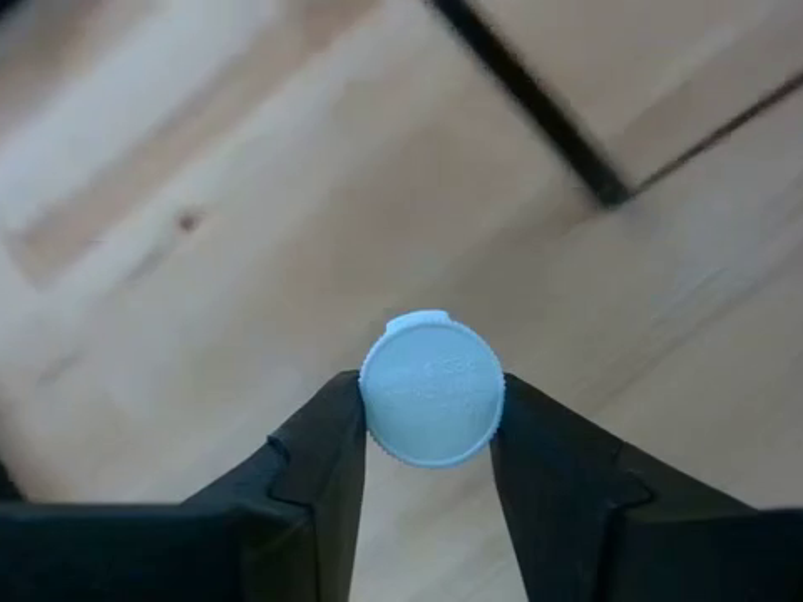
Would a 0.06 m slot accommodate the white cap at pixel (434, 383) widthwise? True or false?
true
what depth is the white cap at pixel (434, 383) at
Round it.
The depth is 10 cm.
